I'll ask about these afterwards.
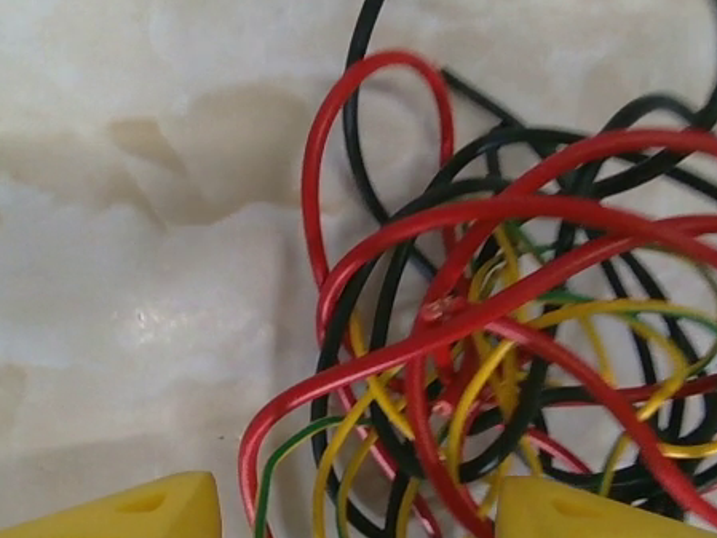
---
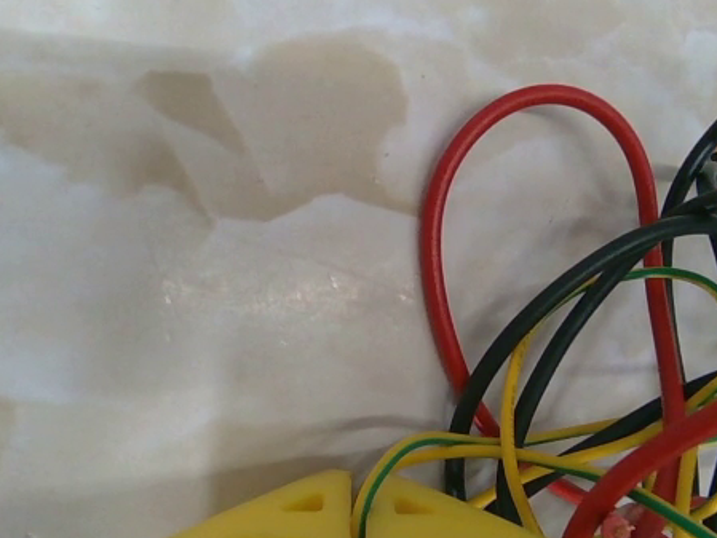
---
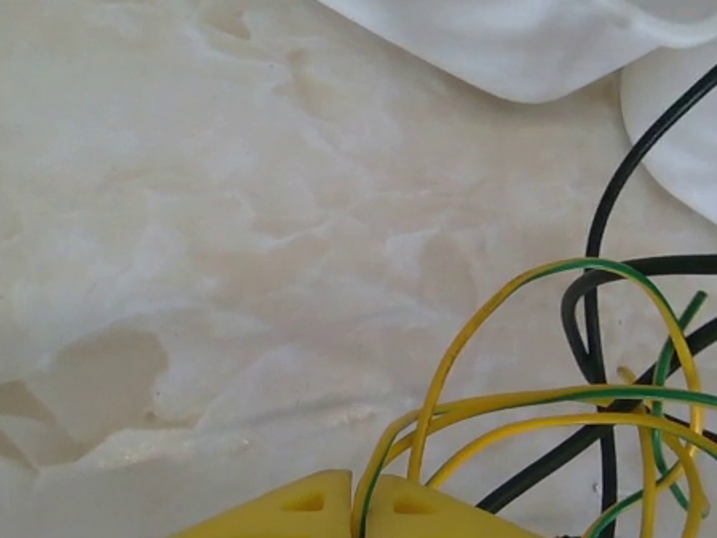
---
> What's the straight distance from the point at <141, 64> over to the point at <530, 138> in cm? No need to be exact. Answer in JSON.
{"estimate_cm": 13}
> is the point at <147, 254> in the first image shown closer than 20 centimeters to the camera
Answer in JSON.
{"estimate": true}
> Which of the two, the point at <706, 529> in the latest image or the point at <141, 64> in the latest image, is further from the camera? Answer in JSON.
{"estimate": "point at <706, 529> in the latest image"}
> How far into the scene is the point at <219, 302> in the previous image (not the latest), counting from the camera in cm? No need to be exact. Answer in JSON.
{"estimate_cm": 9}
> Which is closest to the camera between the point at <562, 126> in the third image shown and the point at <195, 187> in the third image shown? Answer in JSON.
{"estimate": "point at <195, 187> in the third image shown"}
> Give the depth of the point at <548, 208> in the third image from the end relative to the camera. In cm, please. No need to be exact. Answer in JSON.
{"estimate_cm": 9}
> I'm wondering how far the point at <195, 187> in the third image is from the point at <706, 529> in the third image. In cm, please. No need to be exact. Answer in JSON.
{"estimate_cm": 21}
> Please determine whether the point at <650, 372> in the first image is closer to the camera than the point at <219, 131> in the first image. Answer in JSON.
{"estimate": false}
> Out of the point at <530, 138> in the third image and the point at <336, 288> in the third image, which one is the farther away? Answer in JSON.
{"estimate": "point at <530, 138> in the third image"}
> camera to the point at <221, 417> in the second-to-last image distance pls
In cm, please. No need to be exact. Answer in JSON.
{"estimate_cm": 9}
